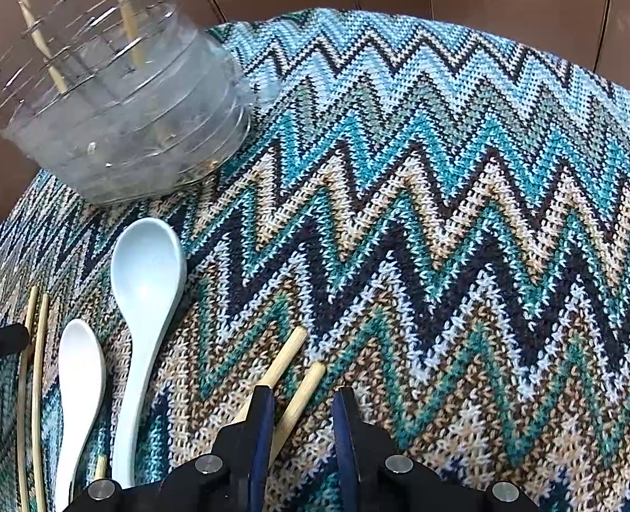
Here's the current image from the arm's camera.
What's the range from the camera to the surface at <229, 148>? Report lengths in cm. Approx. 18.8 cm.
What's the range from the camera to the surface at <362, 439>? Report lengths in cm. Approx. 8.3 cm.
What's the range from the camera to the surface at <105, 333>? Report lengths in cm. Approx. 16.5 cm.
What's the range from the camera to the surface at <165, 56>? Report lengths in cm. Approx. 13.2 cm.
